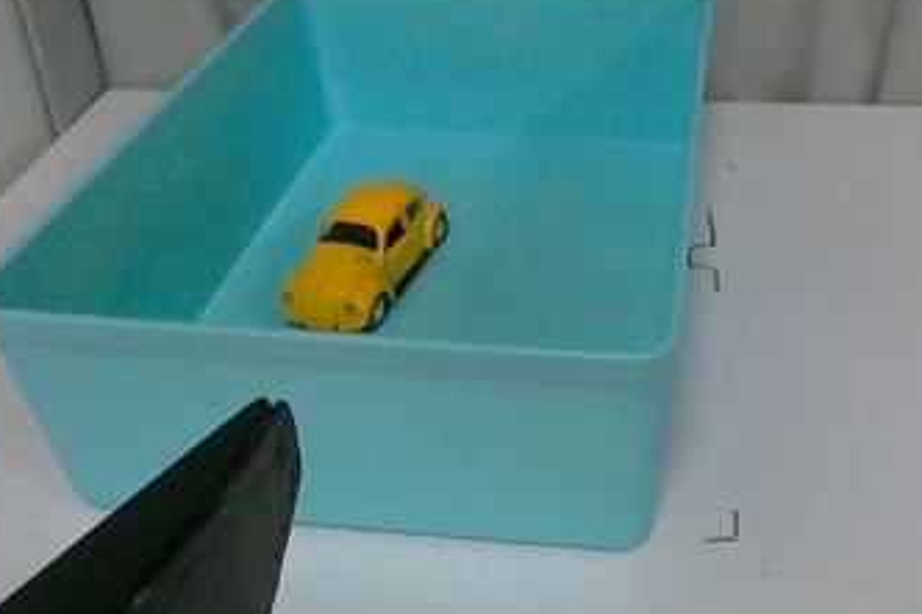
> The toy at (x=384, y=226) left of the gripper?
yes
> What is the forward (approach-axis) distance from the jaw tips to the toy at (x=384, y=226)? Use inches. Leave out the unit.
13.3
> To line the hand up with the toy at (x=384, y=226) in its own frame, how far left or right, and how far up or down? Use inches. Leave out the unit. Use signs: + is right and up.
(-4.5, -7.7)
